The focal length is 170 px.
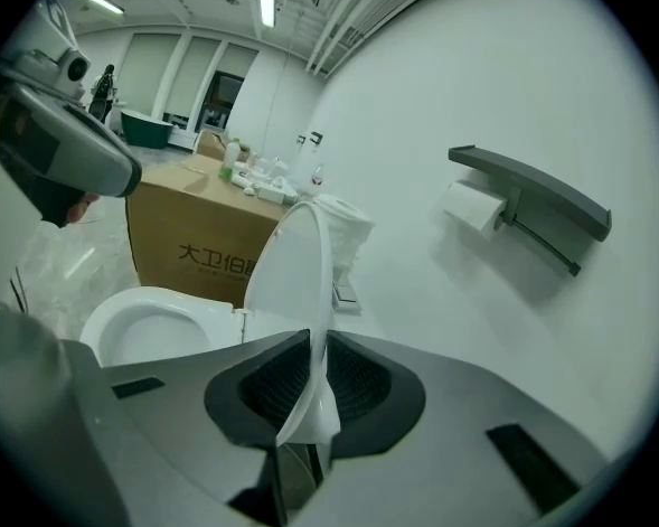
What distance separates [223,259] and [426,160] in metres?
0.724

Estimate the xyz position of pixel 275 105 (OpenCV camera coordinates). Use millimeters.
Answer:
(-999, -3002, 2342)

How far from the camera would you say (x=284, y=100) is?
2319 mm

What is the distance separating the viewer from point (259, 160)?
69.04 inches

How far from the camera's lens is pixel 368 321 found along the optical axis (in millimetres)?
229

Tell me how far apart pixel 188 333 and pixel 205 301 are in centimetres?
10.9

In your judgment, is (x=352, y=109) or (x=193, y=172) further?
(x=352, y=109)

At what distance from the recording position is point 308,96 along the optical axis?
7.773ft

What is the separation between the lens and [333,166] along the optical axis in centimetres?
92.8

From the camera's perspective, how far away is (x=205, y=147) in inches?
68.96

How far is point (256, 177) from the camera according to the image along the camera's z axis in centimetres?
67.0

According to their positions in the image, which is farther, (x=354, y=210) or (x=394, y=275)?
(x=394, y=275)

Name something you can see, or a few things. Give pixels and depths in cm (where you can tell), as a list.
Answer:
- white wall (410, 114): 41.7 cm
- toilet lid (292, 271)

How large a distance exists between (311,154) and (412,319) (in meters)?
1.753

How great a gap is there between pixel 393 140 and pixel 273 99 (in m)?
3.456

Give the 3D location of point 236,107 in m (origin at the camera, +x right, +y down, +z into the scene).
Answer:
(-1.746, -2.939, 2.167)

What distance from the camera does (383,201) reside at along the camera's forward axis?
50.7 cm
